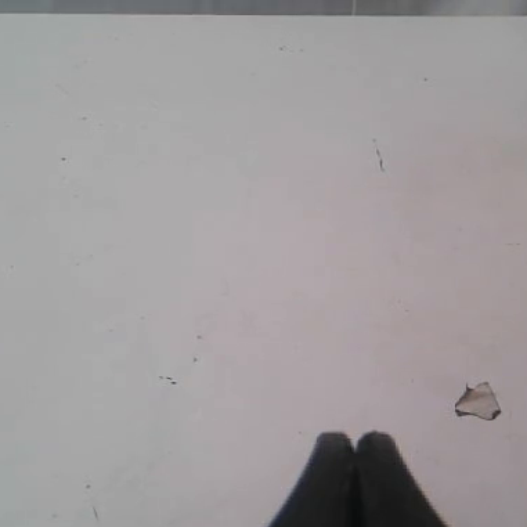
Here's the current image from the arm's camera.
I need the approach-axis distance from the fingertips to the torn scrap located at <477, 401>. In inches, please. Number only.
7.1
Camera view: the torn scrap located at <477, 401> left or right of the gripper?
right
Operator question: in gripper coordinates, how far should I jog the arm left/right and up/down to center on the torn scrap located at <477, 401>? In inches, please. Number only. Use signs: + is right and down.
[2.4, 3.3]
